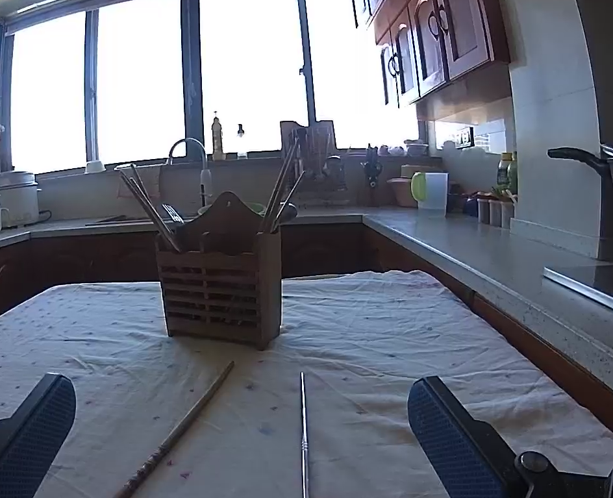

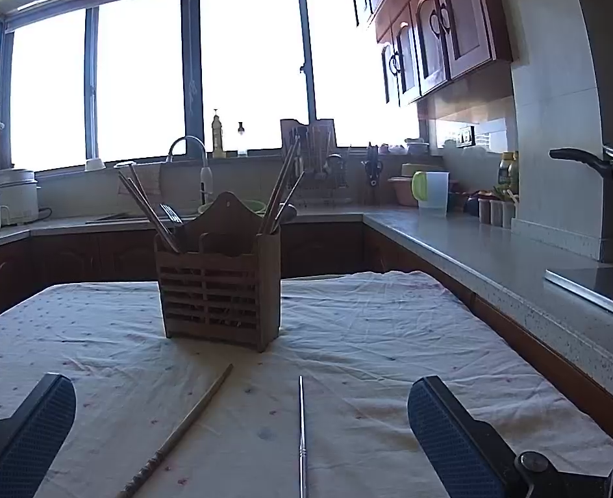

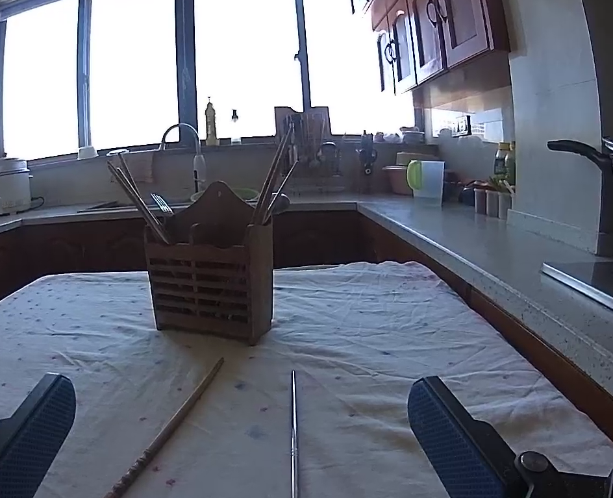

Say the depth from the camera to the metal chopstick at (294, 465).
10.0 in
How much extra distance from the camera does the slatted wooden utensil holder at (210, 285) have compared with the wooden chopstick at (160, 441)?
7.4 in
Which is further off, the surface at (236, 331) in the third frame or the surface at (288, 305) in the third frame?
the surface at (288, 305) in the third frame
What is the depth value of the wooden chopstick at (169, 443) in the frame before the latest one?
10.8 in
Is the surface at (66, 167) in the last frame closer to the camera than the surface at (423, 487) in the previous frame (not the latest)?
no
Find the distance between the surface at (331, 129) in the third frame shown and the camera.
76.4 in
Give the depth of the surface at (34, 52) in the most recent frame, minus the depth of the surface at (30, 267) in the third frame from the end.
18.0 in
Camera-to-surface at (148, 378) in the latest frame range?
14.4 in
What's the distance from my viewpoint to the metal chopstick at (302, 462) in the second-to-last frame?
10.4 in
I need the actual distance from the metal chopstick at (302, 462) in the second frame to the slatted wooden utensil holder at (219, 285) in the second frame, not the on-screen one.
10.1 in
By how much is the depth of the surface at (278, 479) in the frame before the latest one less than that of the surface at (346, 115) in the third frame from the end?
76.7 in
